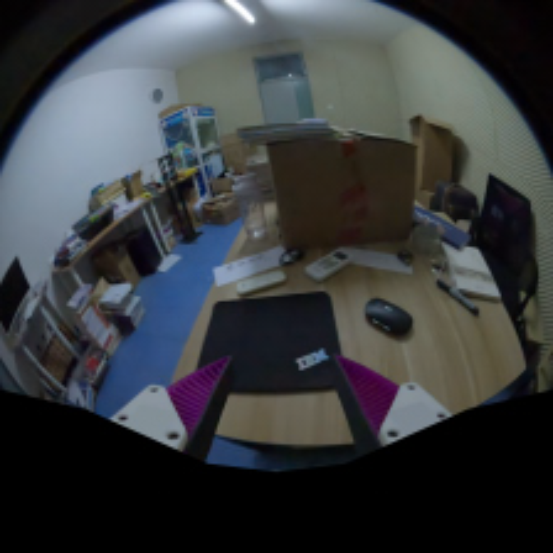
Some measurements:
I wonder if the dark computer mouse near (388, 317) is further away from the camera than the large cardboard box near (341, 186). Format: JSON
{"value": false}
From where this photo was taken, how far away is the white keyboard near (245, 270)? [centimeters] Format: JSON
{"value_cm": 58.5}
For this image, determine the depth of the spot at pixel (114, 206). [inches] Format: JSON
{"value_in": 65.0}
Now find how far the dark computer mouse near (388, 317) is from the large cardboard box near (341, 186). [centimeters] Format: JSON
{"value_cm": 33.4}
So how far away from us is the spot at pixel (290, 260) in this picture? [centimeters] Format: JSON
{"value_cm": 57.2}
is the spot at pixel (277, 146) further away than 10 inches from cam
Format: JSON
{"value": true}
